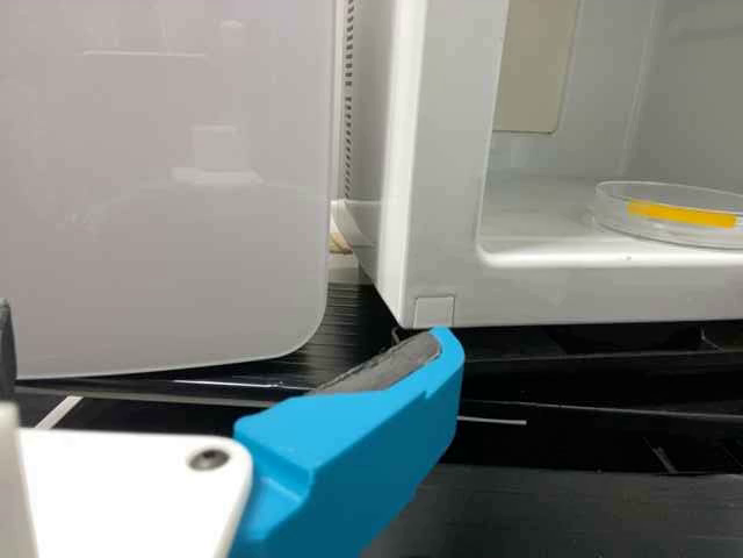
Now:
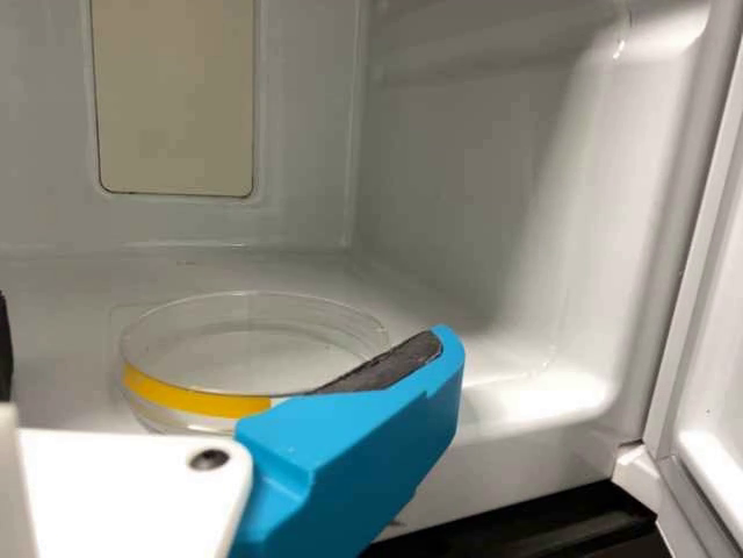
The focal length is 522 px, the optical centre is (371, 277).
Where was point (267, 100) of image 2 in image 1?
[577, 56]
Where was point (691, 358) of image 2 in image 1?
out of view
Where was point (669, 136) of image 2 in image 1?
out of view
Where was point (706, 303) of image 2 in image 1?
out of view
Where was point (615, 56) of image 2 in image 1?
out of view
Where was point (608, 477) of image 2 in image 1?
out of view
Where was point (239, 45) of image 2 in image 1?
[563, 16]
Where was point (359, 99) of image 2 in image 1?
[648, 52]
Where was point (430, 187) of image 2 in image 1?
[728, 115]
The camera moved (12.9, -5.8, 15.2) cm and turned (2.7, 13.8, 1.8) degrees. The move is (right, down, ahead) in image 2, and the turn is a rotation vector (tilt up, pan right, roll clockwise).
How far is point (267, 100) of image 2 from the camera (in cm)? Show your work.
In image 1: (577, 56)
Lens distortion: small
Corrected for the turn = (577, 56) rotated by (-2.7, -13.8, -1.8) degrees = (434, 93)
Parallax in x = 434 − 267 = 167 px
Pixels from centre = 434 − 371 = 63 px
Depth = (focal length × move right − pixels from centre × move ahead) / parallax = (522 × 12.9 − 63 × 15.2) / 167 = (6733.8 − 957.6) / 167 = 5776.2 / 167 = 34.6 cm
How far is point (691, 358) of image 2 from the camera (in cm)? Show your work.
In image 1: out of view, so can't triangulate
Depth by eye ≈ 17.5 cm
